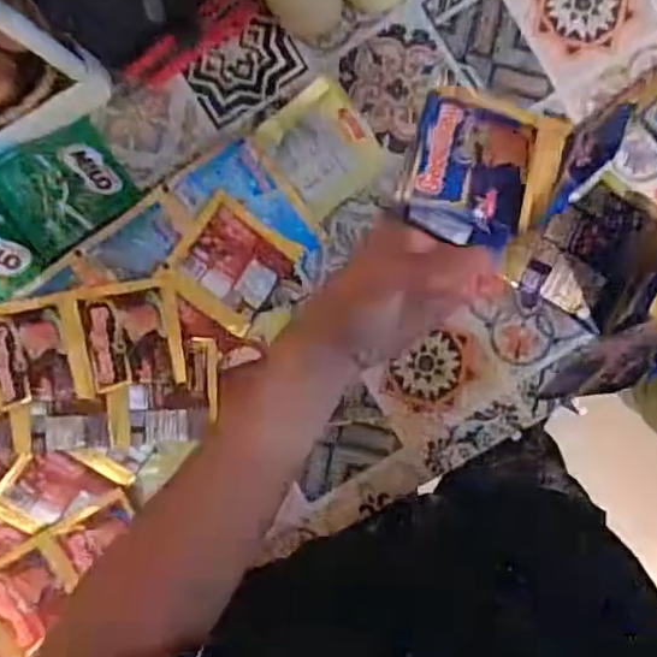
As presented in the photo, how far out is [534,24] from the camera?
0.599 metres

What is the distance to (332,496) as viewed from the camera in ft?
2.039

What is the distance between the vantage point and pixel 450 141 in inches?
15.62

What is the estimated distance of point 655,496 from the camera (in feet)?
4.924

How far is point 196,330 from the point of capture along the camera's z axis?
2.026 ft

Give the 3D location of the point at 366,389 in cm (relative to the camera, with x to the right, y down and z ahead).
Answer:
(3.3, 5.2, 61.8)

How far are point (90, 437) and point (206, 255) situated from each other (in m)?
0.176

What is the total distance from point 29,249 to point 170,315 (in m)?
0.124

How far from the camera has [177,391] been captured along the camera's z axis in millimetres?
619

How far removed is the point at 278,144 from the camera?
0.624 metres

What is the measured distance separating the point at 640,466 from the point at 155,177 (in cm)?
126.4

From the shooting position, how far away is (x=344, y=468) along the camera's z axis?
629 mm

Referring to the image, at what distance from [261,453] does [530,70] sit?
387mm

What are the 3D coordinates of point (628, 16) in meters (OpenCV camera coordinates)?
(0.242, -0.249, 0.588)

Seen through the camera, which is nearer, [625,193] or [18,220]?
[625,193]

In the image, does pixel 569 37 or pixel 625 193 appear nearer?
pixel 625 193

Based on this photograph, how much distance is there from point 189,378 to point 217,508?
21.6 centimetres

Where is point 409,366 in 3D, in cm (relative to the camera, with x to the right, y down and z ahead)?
(6.9, 3.3, 61.3)

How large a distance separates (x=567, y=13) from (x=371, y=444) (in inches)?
15.22

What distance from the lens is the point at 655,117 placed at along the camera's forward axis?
307mm
